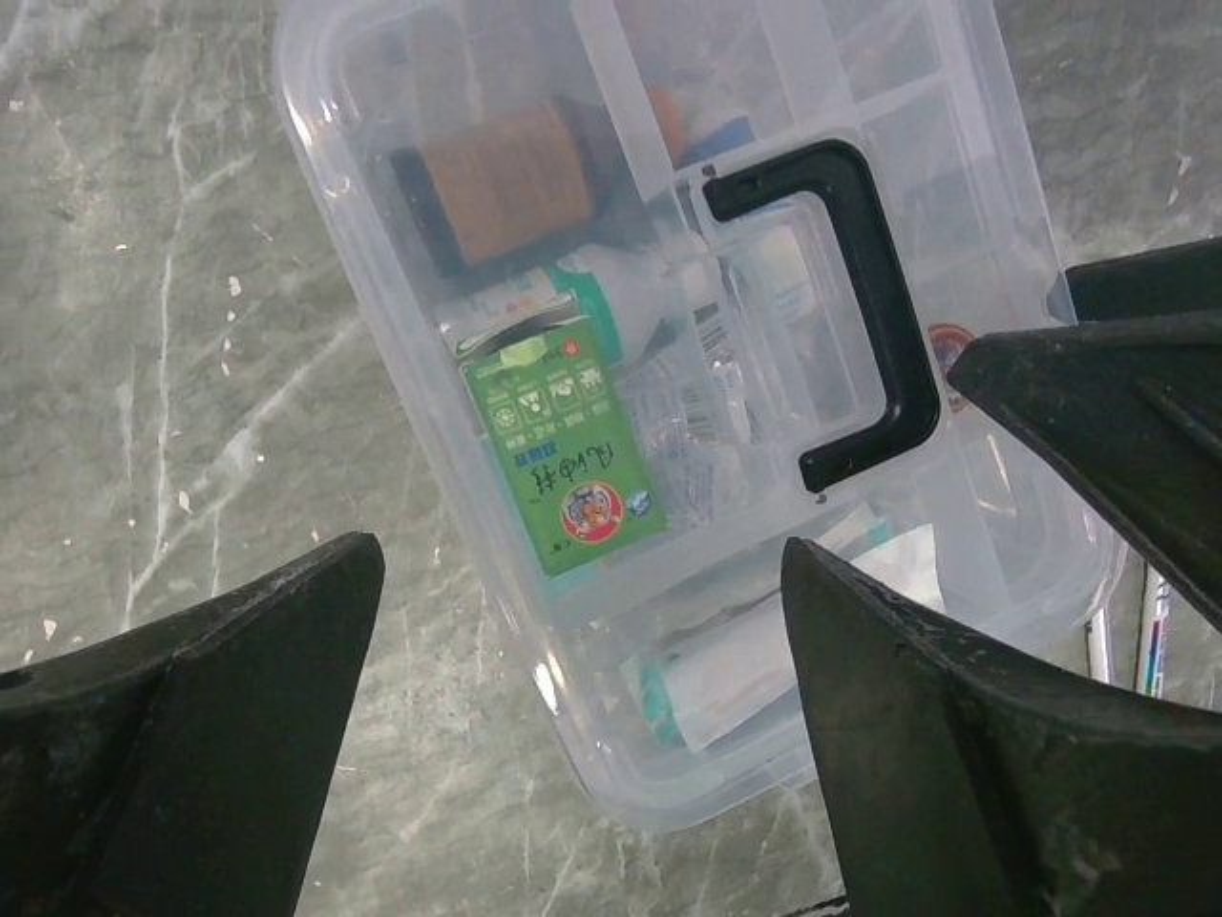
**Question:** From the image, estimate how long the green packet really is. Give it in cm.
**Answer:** 5.9 centimeters

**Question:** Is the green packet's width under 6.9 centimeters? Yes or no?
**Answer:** yes

